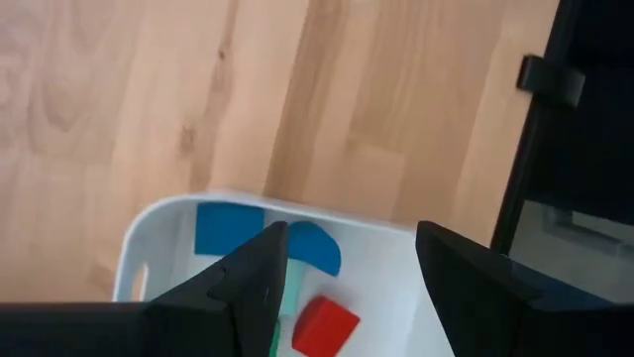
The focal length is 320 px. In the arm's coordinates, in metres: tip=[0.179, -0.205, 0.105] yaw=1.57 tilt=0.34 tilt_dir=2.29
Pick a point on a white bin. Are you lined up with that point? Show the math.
White bin: pixel (377, 287)
Where the gripper would land: (291, 189)
Offset right in the image ≈ 0.064 m
Offset up in the image ≈ -0.075 m
Image right, in the arm's axes = (cos(yaw), sin(yaw)) = (cos(1.57), sin(1.57)) = (0.001, 1.000)
Image up, in the arm's axes = (-sin(yaw), cos(yaw)) = (-1.000, 0.001)
Move = offset right × image right + offset up × image up = 0.064 × (0.001, 1.000) + (-0.075) × (-1.000, 0.001) = (0.075, 0.064) m
Goal = tip + move = (0.179, -0.205) + (0.075, 0.064) = (0.254, -0.141) m
Distance to move = √(0.075² + 0.064²) = 0.099 m
Lined up (within 0.02 m)? 0.099 ≥ 0.02, so no
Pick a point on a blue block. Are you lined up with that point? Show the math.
Blue block: pixel (230, 222)
Where the gripper would land: (291, 189)
Offset right in the image ≈ -0.040 m
Offset up in the image ≈ -0.015 m
Image right, in the arm's axes = (cos(yaw), sin(yaw)) = (cos(1.57), sin(1.57)) = (0.001, 1.000)
Image up, in the arm's axes = (-sin(yaw), cos(yaw)) = (-1.000, 0.001)
Move = offset right × image right + offset up × image up = -0.040 × (0.001, 1.000) + (-0.015) × (-1.000, 0.001) = (0.015, -0.040) m
Goal = tip + move = (0.179, -0.205) + (0.015, -0.040) = (0.194, -0.245) m
Distance to move = √(0.015² + (-0.040)²) = 0.043 m
Lined up (within 0.02 m)? 0.043 ≥ 0.02, so no
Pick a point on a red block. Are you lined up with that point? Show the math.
Red block: pixel (327, 322)
Where the gripper would land: (291, 189)
Offset right in the image ≈ 0.018 m
Offset up in the image ≈ -0.084 m
Image right, in the arm's axes = (cos(yaw), sin(yaw)) = (cos(1.57), sin(1.57)) = (0.001, 1.000)
Image up, in the arm's axes = (-sin(yaw), cos(yaw)) = (-1.000, 0.001)
Move = offset right × image right + offset up × image up = 0.018 × (0.001, 1.000) + (-0.084) × (-1.000, 0.001) = (0.084, 0.018) m
Goal = tip + move = (0.179, -0.205) + (0.084, 0.018) = (0.263, -0.187) m
Distance to move = √(0.084² + 0.018²) = 0.086 m
Lined up (within 0.02 m)? 0.086 ≥ 0.02, so no
